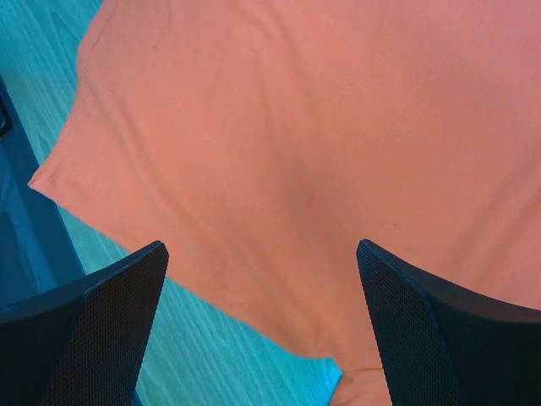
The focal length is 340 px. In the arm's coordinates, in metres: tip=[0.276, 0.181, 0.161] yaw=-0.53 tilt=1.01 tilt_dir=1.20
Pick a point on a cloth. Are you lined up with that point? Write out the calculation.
Cloth: pixel (259, 135)
Spot straight below the gripper: (310, 246)
Offset right in the picture ≈ -0.043 m
Offset up in the picture ≈ 0.101 m
Picture right, in the arm's axes = (cos(yaw), sin(yaw)) = (cos(-0.53), sin(-0.53)) = (0.863, -0.506)
Picture up, in the arm's axes = (-sin(yaw), cos(yaw)) = (0.506, 0.863)
Move = offset right × picture right + offset up × picture up = -0.043 × (0.863, -0.506) + 0.101 × (0.506, 0.863) = (0.014, 0.109) m
Goal = tip + move = (0.276, 0.181) + (0.014, 0.109) = (0.290, 0.290) m
Distance to move = √(0.014² + 0.109²) = 0.110 m
Lined up (within 0.02 m)? 0.110 ≥ 0.02, so no
